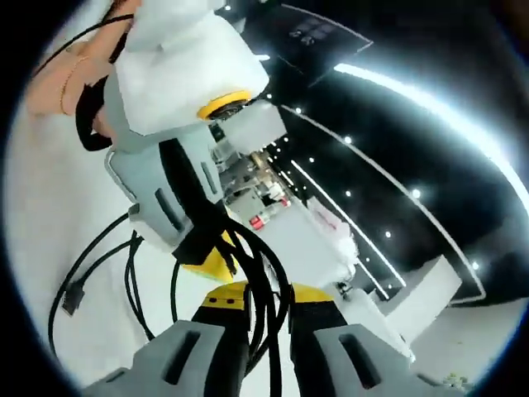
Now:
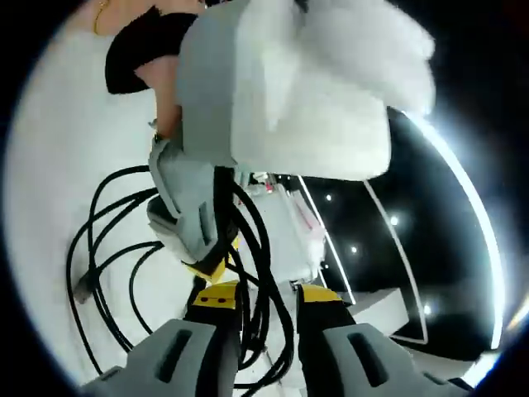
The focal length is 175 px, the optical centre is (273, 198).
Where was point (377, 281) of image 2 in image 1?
[421, 256]
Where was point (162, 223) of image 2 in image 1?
moved
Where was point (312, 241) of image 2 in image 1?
[340, 239]
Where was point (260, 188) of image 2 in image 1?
[278, 206]
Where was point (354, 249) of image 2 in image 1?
[388, 233]
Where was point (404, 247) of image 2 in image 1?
[435, 215]
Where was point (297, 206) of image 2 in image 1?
[317, 211]
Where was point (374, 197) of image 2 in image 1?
[391, 178]
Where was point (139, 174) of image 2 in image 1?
hidden
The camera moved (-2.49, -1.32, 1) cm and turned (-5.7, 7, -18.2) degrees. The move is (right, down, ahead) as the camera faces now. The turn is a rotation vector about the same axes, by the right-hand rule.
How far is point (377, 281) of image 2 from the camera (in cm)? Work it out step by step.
Match in image 1: (421, 256)
Lens distortion: too large to triangulate
Estimated depth ≈ 298.7 cm
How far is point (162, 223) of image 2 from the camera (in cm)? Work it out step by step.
Match in image 1: it moved, so can't triangulate
Estimated depth ≈ 6.8 cm
